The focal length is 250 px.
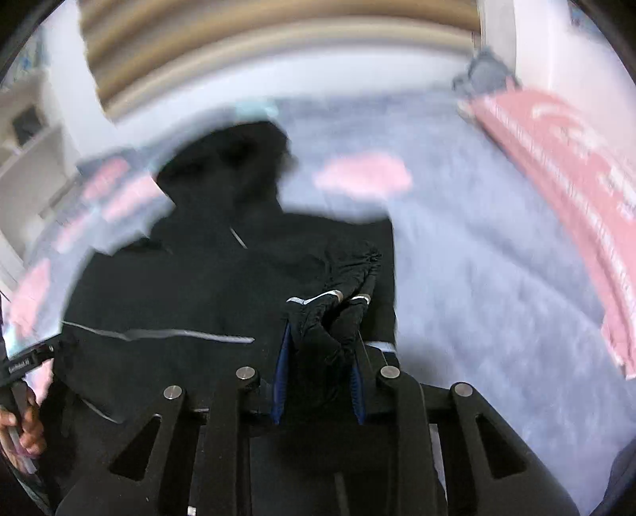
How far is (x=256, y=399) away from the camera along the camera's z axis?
67mm

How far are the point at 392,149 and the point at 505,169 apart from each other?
23.6 cm

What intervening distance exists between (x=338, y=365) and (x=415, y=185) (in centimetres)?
32.9

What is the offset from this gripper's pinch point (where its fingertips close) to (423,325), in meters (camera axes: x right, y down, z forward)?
(0.097, 0.021, 0.077)

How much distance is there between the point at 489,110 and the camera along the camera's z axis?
16.46 inches

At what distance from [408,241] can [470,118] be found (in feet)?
1.70

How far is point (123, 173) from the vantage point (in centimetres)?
63.4

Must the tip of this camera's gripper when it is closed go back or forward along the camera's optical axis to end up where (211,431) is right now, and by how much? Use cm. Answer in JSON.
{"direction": "back", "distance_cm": 8.0}

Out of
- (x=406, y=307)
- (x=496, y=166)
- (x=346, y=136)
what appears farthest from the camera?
(x=346, y=136)

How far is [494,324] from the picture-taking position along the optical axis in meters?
0.19

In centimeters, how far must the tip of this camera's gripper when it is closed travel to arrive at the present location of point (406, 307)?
12.4

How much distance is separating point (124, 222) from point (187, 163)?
206 millimetres

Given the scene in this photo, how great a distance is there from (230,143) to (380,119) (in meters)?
0.36

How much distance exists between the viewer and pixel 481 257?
0.24 metres

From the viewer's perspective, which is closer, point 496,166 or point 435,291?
point 435,291

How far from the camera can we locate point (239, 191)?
0.998ft

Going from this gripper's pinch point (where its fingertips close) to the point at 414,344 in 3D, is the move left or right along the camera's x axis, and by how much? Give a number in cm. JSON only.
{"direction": "right", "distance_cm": 8.3}

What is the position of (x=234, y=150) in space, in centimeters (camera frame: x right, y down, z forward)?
(-14.6, -19.7, 37.6)

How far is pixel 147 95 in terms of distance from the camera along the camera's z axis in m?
0.56

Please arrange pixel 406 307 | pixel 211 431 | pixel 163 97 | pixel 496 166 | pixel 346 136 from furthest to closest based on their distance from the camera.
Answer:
pixel 163 97 → pixel 346 136 → pixel 496 166 → pixel 406 307 → pixel 211 431

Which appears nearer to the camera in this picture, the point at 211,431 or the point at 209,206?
the point at 211,431

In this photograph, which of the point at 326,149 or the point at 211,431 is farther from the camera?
the point at 326,149

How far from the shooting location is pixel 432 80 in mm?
597

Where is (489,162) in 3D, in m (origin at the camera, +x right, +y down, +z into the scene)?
(0.337, -0.200, 0.363)

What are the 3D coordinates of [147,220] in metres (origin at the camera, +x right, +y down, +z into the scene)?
(-0.342, -0.087, 0.395)

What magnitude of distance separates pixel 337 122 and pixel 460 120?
1.083ft

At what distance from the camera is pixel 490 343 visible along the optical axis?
0.18 meters
